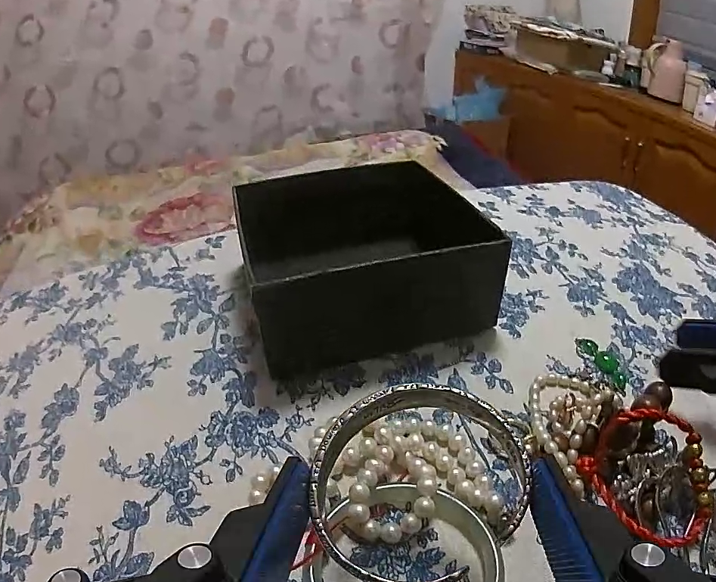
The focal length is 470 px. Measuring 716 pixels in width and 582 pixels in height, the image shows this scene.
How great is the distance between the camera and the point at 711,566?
0.404 feet

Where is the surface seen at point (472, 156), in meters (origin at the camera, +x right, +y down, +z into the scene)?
(0.324, -0.402, 1.304)

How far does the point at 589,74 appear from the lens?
4.886 feet

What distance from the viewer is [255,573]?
0.071 meters

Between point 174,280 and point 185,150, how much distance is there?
184.1 cm

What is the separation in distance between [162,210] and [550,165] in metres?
1.413

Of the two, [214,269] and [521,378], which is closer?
[521,378]

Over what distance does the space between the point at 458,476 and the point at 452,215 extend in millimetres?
163

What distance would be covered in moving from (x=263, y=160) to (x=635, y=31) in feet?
5.275

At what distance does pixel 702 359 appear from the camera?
15.1cm

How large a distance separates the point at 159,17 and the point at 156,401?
1.944 metres

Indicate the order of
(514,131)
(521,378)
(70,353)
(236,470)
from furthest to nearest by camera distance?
(514,131), (70,353), (521,378), (236,470)

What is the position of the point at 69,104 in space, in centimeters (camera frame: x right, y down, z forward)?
(-123.5, -81.6, 158.2)

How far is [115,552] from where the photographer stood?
0.488 ft

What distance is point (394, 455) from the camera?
179 mm

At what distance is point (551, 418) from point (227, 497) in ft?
0.489

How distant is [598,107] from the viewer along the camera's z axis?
1.398 metres

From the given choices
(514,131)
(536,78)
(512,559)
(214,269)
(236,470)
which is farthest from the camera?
(514,131)

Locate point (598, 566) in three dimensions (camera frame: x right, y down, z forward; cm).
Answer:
(4.3, 5.0, 6.5)

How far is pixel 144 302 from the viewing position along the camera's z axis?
0.956ft

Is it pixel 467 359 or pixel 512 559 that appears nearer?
pixel 512 559

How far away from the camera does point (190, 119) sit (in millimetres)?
1852
